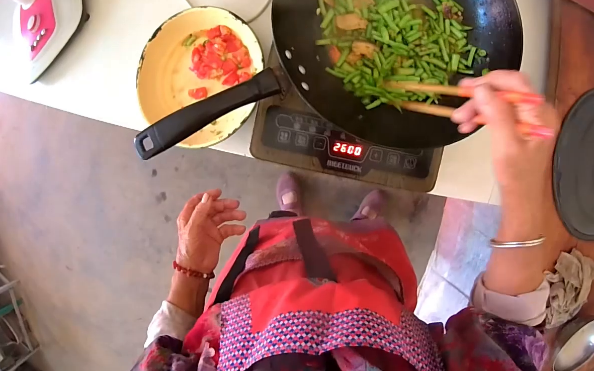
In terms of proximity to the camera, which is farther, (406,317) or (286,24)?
(286,24)

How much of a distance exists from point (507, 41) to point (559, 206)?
1.009ft

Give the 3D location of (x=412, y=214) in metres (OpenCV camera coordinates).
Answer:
(0.459, 0.124, 1.187)

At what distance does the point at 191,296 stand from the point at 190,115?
0.764ft

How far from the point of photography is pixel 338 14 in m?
0.36

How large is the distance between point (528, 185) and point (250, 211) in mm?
1082

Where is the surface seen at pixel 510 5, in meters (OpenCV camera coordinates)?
(0.276, -0.231, 0.281)

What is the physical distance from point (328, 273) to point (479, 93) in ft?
0.88

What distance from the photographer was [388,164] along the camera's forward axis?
42.6 cm

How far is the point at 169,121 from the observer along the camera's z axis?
30.6cm

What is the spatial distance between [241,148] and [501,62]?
1.338ft

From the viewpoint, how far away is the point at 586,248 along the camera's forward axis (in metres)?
0.40

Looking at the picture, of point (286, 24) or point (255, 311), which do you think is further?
point (286, 24)

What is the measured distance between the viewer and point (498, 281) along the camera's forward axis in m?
0.26

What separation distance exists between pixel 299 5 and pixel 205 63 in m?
0.20

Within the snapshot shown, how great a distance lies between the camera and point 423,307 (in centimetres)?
109.2

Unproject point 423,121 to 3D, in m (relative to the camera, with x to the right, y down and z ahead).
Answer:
(0.179, -0.089, 0.406)

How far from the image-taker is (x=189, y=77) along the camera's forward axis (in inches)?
18.94

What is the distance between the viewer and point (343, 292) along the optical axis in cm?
26.8

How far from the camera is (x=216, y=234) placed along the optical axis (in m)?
0.46
